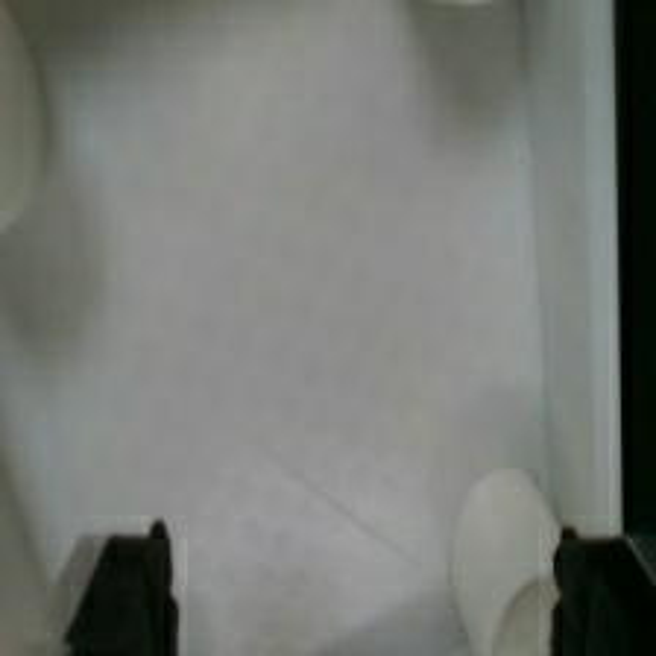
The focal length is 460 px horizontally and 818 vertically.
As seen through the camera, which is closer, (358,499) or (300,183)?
(300,183)

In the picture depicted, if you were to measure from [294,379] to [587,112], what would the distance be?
0.081 metres

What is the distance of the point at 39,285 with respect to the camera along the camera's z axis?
11.6 cm

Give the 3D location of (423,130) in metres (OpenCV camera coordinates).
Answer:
(0.024, -0.029, 0.122)

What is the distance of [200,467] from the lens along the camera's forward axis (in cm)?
13.2

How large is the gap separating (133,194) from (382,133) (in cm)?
6.3

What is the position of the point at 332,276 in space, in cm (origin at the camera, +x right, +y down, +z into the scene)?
(0.0, -0.7, 12.7)

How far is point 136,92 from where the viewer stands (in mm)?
111

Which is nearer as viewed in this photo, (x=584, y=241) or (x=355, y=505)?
(x=584, y=241)

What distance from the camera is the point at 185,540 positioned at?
0.136m

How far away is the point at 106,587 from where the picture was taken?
0.232 ft

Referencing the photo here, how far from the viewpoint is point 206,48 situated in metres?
0.111

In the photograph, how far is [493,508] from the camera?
0.136 metres

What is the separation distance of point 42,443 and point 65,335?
0.019 m

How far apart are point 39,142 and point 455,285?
107 millimetres

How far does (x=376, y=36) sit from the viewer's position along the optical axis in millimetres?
116

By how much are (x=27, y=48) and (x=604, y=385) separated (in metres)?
0.144

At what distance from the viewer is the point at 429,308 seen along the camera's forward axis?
0.132 metres

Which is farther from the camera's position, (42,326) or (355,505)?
(355,505)

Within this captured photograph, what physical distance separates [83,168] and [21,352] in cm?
3.2

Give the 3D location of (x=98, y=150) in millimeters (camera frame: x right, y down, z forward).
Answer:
(-57, -23, 112)
